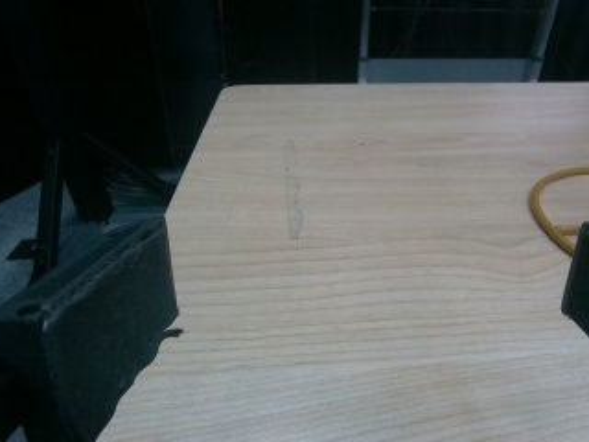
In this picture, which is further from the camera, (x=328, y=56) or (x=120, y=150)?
(x=328, y=56)

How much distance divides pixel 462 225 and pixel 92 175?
1.335m

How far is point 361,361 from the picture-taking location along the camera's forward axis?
0.531 feet

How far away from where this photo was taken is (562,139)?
1.151 ft

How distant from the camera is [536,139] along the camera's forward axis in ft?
1.157

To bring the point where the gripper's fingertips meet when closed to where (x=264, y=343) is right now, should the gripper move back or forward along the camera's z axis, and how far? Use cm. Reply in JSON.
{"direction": "forward", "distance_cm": 6.1}

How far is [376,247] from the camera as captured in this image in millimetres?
226

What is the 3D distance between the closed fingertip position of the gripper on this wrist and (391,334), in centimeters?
7.7

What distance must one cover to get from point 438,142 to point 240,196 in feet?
0.619

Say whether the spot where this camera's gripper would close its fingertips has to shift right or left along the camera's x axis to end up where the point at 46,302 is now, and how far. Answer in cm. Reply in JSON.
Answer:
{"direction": "left", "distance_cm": 5.5}

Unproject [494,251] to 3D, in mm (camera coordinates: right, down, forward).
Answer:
(113, 17, 217)

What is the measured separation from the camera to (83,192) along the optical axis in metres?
1.342

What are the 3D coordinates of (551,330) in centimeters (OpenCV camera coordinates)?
(11.5, 4.9, 16.8)

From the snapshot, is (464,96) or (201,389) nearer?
(201,389)

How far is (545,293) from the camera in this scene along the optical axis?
0.187 meters

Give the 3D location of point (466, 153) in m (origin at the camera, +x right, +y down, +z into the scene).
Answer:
(0.147, -0.057, 0.329)

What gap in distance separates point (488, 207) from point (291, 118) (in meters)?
0.228

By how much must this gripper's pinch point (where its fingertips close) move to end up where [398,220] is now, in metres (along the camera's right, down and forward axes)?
(0.046, -0.008, 0.137)

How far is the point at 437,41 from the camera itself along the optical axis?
72.95 inches

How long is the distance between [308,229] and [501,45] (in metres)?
2.093

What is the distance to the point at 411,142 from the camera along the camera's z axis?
0.353 m

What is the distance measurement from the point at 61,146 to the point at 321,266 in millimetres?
1269

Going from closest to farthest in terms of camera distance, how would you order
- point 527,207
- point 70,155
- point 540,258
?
point 540,258
point 527,207
point 70,155

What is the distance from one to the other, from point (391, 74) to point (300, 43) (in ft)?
1.377

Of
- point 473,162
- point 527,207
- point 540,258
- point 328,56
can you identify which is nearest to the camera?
point 540,258

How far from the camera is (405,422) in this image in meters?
0.139

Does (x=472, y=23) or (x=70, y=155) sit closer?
(x=70, y=155)
